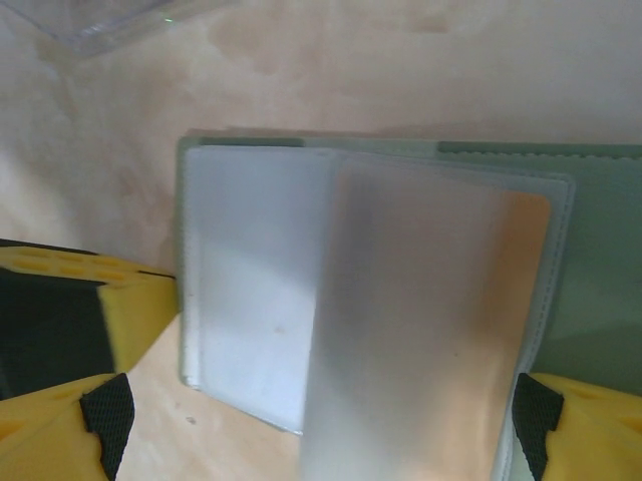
depth margin the point at x=206, y=408 over the point at x=582, y=143:
3 inches
depth margin the point at x=261, y=306 over the point at x=106, y=387:
2 inches
depth margin the point at x=162, y=226 over the point at x=113, y=439:
3 inches
viewer distance to the point at x=505, y=328:
4 inches
straight-line distance the point at x=505, y=328 to the point at x=162, y=226:
5 inches
Euclidean the point at x=106, y=387–the point at x=582, y=143:
5 inches
